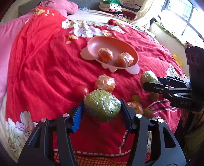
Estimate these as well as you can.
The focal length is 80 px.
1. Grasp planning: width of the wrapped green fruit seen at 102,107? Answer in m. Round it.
The wrapped green fruit seen at 102,107: about 0.05 meters.
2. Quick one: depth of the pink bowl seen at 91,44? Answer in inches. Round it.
Roughly 8 inches.
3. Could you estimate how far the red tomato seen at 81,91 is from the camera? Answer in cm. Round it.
Roughly 13 centimeters from the viewpoint.
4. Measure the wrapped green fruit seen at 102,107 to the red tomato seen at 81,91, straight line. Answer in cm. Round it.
Approximately 5 centimeters.
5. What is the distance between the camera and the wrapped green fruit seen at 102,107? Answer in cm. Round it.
It's 9 centimeters away.
